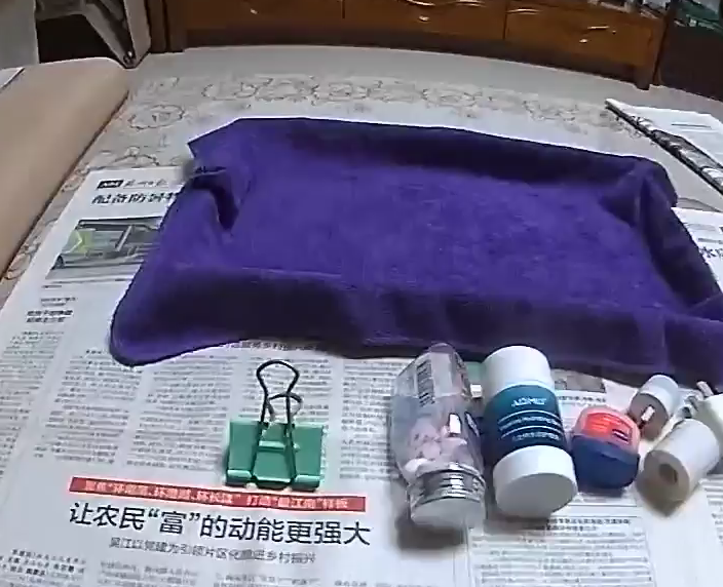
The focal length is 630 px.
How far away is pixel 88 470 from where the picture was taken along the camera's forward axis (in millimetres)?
259

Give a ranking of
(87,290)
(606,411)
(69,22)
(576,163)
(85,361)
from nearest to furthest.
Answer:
(606,411), (85,361), (87,290), (576,163), (69,22)

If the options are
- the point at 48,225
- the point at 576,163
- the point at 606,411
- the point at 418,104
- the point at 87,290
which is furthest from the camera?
the point at 418,104

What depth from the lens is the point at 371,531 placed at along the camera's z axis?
0.810 feet

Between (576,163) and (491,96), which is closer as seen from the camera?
(576,163)

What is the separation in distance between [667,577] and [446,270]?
219 millimetres

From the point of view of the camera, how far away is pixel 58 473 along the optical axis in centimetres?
25.7

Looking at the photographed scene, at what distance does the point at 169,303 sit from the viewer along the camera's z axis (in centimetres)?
31.9

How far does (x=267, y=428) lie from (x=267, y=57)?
1.949 m

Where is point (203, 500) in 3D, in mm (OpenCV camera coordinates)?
(-67, 87, 253)

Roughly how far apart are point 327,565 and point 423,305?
0.461 feet

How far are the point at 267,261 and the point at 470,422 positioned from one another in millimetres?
176

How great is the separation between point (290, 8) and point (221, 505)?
2077 mm

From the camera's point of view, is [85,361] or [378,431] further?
[85,361]

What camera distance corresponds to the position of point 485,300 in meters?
0.318

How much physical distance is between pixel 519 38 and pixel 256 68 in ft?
3.014

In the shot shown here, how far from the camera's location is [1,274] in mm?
375

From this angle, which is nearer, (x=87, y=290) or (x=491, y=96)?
(x=87, y=290)

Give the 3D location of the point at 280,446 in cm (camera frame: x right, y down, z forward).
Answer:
(-3.5, 6.7, 26.9)

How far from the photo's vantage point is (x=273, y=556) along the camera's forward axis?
0.235 m

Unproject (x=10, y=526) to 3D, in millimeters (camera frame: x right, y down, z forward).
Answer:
(-154, 97, 232)

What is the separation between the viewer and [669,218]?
0.418 metres

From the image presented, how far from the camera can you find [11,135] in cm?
45.1
